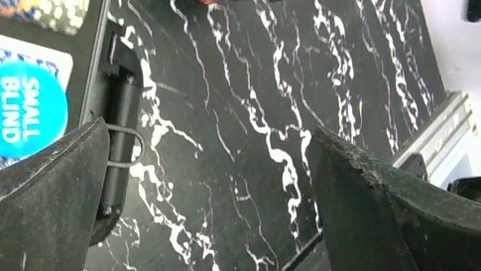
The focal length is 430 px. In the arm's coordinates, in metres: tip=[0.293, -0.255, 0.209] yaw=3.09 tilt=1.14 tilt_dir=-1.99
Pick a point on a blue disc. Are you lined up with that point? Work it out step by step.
Blue disc: pixel (16, 108)
Spot straight below the gripper: (36, 131)
Error right in the picture: about -0.034 m
Error up in the picture: about 0.010 m
Picture right, in the arm's axes = (cos(yaw), sin(yaw)) = (cos(3.09), sin(3.09)) = (-0.999, 0.052)
Picture up, in the arm's axes = (-sin(yaw), cos(yaw)) = (-0.052, -0.999)
Move = error right * picture right + error up * picture up = -0.034 * (-0.999, 0.052) + 0.010 * (-0.052, -0.999) = (0.033, -0.012) m
Goal = tip + move = (0.293, -0.255) + (0.033, -0.012) = (0.326, -0.267) m
Length of the move = sqrt(0.033^2 + (-0.012)^2) = 0.035 m
Lined up (within 0.02 m)? 0.035 >= 0.02, so no
